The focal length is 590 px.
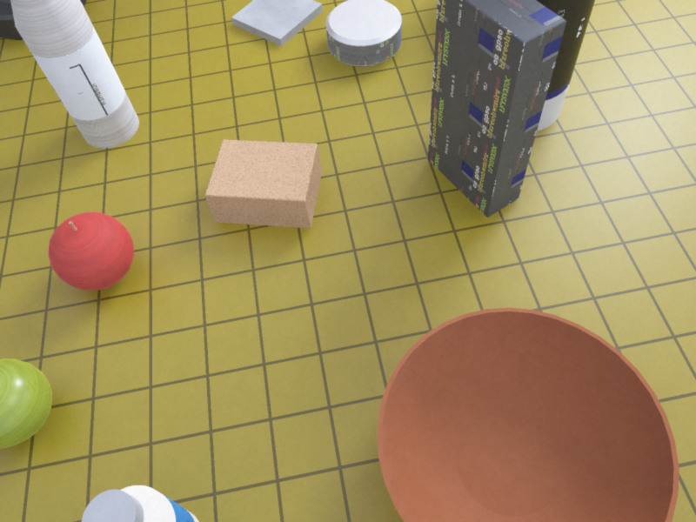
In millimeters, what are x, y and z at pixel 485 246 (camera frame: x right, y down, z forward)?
(122, -13, 527)

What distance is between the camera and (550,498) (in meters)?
0.408

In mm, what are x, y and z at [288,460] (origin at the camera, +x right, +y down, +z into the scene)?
(-44, 147, 438)

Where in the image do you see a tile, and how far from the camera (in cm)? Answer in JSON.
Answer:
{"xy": [277, 18], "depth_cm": 71.2}

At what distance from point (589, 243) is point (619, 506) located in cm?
22.6

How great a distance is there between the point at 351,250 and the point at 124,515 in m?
0.286

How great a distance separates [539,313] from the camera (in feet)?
1.374

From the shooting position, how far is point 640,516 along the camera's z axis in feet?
1.198

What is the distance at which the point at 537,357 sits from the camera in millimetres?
439

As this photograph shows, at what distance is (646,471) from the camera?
37.9 centimetres

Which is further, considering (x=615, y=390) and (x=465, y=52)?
(x=465, y=52)

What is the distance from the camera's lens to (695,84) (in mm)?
617

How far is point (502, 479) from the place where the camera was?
41.6 centimetres

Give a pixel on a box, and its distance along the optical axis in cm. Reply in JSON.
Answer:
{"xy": [264, 184], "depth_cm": 53.1}

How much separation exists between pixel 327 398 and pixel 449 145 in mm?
248

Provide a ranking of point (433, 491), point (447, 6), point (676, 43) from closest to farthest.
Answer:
1. point (433, 491)
2. point (447, 6)
3. point (676, 43)

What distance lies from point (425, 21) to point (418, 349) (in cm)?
45.4

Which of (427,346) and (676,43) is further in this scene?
(676,43)

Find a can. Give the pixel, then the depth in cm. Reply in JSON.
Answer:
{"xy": [364, 32], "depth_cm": 64.7}

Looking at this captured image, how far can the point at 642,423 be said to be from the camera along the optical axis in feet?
1.281
